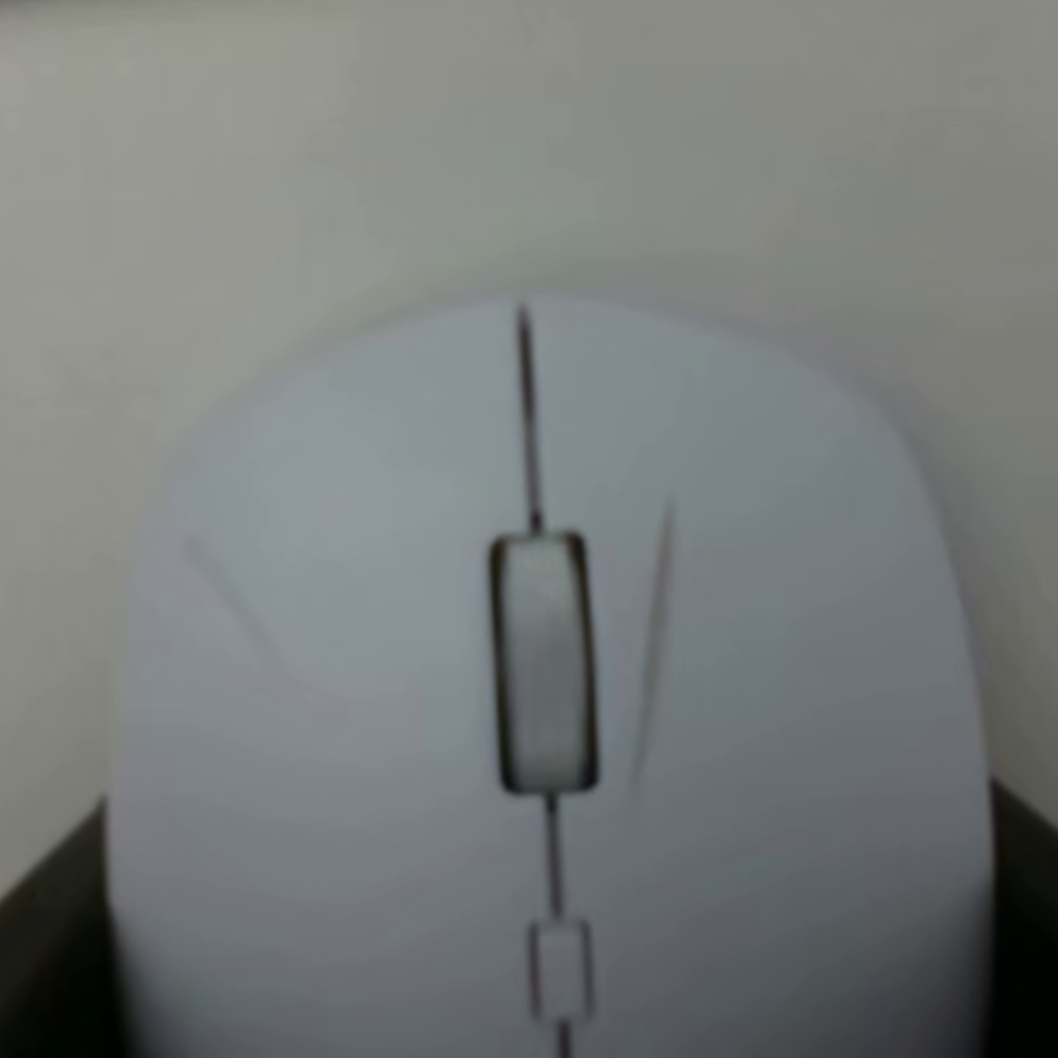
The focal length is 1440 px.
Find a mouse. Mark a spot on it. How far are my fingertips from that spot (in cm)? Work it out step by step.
Where the fingertips would meet: at (551, 863), depth ≈ 12.0 cm
Mouse: at (551, 692), depth ≈ 9.1 cm
Forward = object depth − fingertip depth = 9.1 − 12.0 = -2.9 cm
Right of the fingertips ≈ -0.1 cm
Down from the fingertips ≈ -1.8 cm
Straight-line distance = √(forward² + right² + down²) = √((-2.9)² + (-0.1)² + (-1.8)²) = 3.4 cm
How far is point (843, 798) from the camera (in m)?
0.091
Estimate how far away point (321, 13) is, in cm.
10.5
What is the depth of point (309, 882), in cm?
9.0
